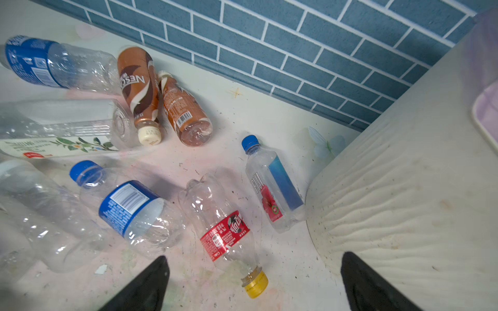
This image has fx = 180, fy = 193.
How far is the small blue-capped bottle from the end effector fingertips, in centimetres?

about 19.5 cm

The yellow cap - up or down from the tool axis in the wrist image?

down

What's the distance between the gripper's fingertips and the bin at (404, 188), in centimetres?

about 17.5 cm

